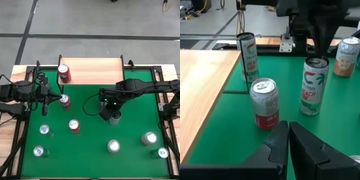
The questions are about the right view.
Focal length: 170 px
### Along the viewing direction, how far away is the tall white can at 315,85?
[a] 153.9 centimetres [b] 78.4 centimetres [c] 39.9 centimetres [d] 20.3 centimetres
c

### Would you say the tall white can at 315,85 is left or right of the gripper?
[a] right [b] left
a

